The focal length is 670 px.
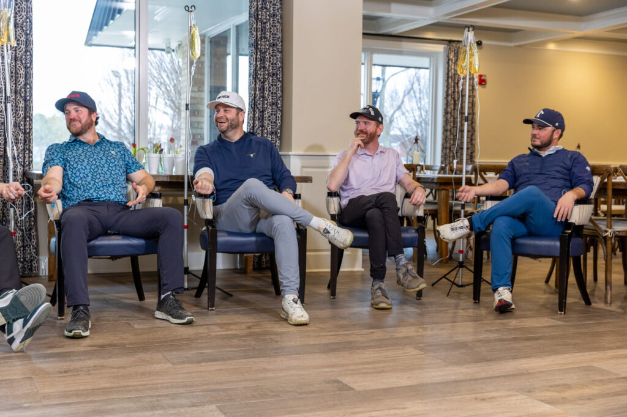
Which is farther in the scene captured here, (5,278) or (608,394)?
(5,278)

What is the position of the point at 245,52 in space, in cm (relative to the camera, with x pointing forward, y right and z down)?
(527, -53, -122)

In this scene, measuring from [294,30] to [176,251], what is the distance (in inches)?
87.6

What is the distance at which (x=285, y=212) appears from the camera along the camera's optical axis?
3549 mm

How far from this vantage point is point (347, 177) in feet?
13.9

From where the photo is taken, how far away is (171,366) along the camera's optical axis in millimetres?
2572

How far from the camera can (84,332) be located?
2967 millimetres

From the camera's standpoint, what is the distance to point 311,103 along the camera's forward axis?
4.99 meters

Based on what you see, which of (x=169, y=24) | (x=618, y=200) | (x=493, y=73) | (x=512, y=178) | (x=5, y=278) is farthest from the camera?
(x=493, y=73)

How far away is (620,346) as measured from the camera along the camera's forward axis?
9.93ft

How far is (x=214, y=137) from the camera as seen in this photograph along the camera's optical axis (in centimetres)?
523

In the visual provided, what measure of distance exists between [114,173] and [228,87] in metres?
1.85

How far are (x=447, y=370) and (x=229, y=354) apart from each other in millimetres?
878

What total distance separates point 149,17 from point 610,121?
7.72 meters

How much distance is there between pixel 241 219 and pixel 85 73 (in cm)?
204

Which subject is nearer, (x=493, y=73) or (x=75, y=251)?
(x=75, y=251)

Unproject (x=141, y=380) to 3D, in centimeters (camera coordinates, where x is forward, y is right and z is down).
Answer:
(240, -61, 61)

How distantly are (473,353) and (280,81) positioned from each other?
2.88 metres

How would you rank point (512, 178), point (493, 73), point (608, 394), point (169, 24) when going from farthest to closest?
point (493, 73) > point (169, 24) > point (512, 178) > point (608, 394)

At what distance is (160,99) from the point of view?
5148mm

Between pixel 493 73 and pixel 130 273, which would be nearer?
pixel 130 273

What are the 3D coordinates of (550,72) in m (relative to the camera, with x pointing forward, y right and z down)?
(9.70, 3.42, -1.97)

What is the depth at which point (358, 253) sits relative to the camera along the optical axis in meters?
5.26
